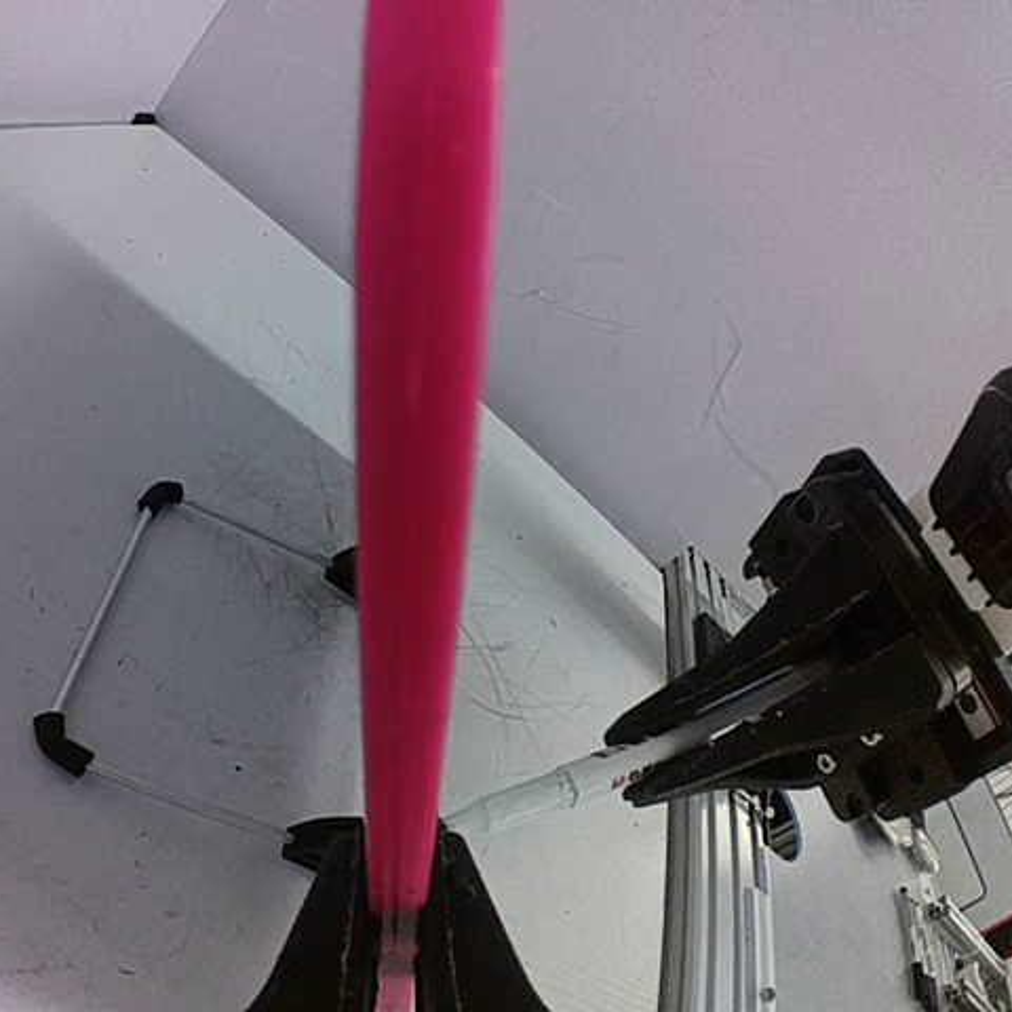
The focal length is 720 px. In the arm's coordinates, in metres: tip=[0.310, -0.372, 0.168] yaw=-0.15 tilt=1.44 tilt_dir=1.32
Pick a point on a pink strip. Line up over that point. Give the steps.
Pink strip: at (433, 51)
Going straight down, the gripper lands at: (97, 1005)
Error right in the image: about -0.056 m, after correcting for the viewing angle (in raw pixels, the point is right of the landing spot)
Error up in the image: about -0.011 m, after correcting for the viewing angle (in raw pixels, the point is above the landing spot)
Image right, in the arm's axes = (cos(yaw), sin(yaw)) = (cos(-0.15), sin(-0.15)) = (0.989, -0.149)
Image up, in the arm's axes = (-sin(yaw), cos(yaw)) = (0.149, 0.989)
Move = error right * image right + error up * image up = -0.056 * (0.989, -0.149) + (-0.011) * (0.149, 0.989) = (-0.057, -0.003) m
New position = tip + move = (0.310, -0.372) + (-0.057, -0.003) = (0.253, -0.375) m
Length of the move = sqrt((-0.057)^2 + (-0.003)^2) = 0.057 m
Already lined up (within 0.02 m)? 0.057 >= 0.02, so no
